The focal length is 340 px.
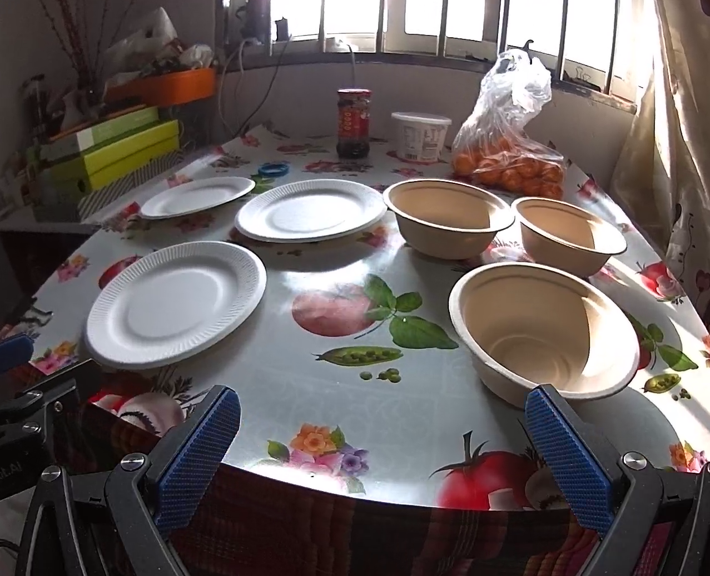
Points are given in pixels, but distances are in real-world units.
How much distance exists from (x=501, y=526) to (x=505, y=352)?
0.121 meters

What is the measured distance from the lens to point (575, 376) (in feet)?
0.610

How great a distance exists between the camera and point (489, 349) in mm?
215

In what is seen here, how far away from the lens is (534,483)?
134 millimetres

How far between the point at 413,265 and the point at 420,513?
0.216 meters

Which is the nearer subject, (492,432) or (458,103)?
(492,432)

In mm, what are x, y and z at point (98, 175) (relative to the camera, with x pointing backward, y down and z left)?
(-465, -201, 469)

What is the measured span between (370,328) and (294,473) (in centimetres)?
11.6

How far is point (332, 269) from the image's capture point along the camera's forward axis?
0.981ft

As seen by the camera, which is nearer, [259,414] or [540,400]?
[540,400]

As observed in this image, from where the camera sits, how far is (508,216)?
0.298m

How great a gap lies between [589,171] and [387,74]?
1.786 ft

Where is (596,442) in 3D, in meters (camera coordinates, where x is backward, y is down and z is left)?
(-0.064, 0.040, -0.060)

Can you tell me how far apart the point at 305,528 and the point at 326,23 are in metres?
0.910

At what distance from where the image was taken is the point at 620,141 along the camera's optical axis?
59.8cm

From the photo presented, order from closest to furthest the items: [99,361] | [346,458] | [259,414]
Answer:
[346,458]
[259,414]
[99,361]

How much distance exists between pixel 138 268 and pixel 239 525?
26.5 centimetres

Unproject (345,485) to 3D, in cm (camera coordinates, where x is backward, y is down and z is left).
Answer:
(-14.4, 9.4, 0.6)

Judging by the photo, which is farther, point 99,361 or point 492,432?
point 99,361

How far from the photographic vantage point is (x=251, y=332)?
0.234 m

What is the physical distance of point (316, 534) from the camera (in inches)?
5.27

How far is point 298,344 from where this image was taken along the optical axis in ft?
0.735

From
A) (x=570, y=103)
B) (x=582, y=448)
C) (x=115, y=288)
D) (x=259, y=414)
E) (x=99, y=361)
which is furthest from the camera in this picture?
(x=570, y=103)
